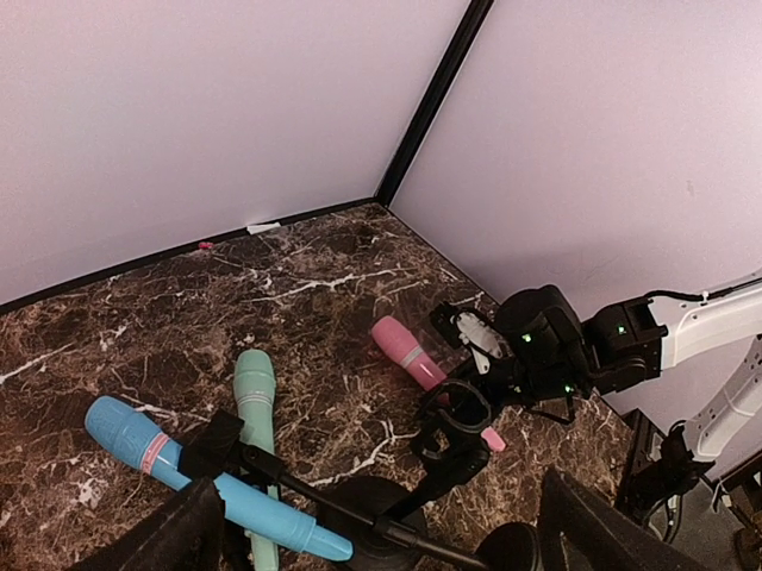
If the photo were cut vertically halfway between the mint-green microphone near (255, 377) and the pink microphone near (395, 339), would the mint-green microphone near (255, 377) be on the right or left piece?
left
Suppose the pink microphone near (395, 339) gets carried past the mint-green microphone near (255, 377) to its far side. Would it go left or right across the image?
left
